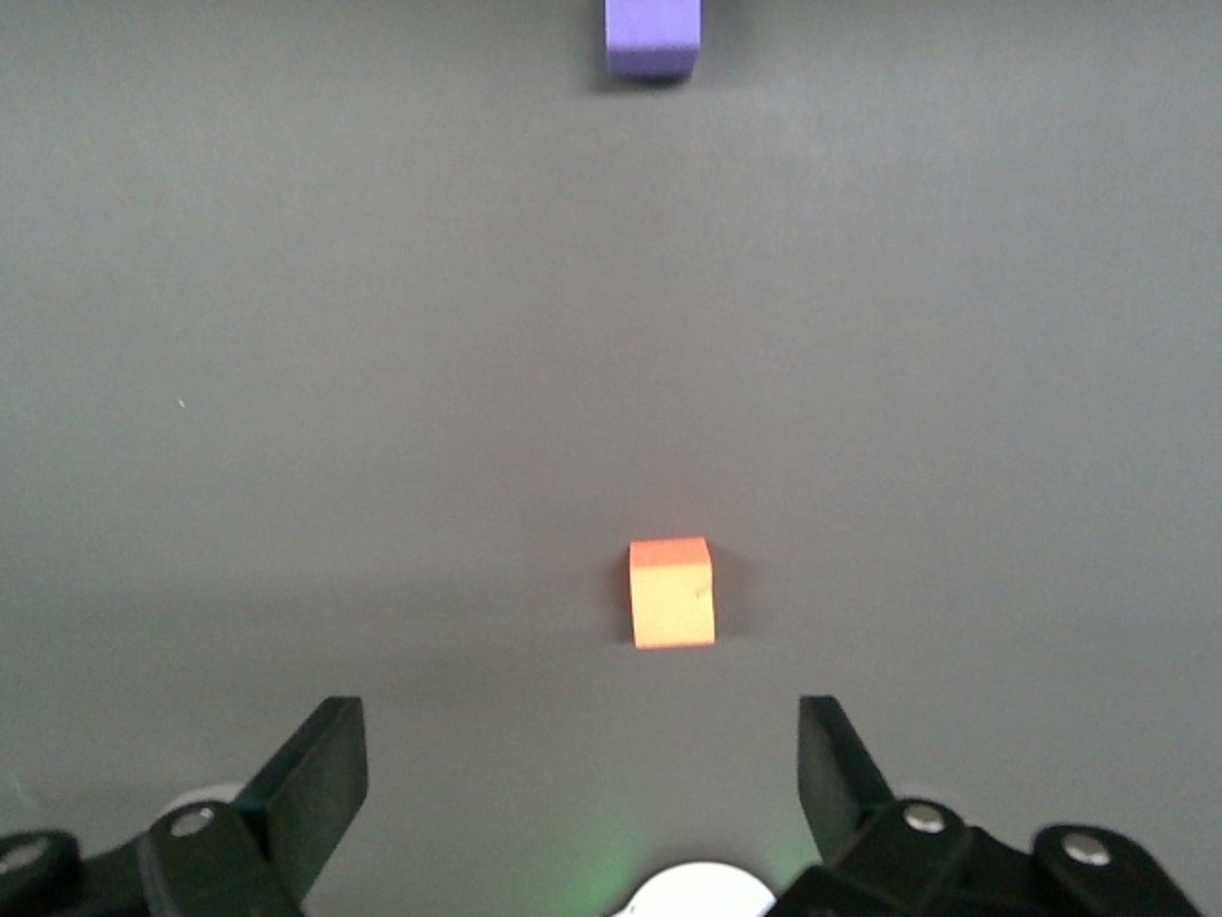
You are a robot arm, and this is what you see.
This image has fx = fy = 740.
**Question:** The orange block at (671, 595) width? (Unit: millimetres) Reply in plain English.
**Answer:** Measured across, the orange block at (671, 595) comes to 63mm.

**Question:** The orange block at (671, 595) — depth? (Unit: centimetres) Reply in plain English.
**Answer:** The orange block at (671, 595) sits 55.5cm from the camera.

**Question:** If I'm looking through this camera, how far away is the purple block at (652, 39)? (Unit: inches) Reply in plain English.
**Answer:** In camera coordinates, the purple block at (652, 39) has a depth of 19.3in.

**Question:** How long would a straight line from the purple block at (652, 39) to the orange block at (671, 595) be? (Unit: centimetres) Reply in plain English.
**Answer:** Measured in 3D, the distance from the purple block at (652, 39) to the orange block at (671, 595) is 38.8cm.

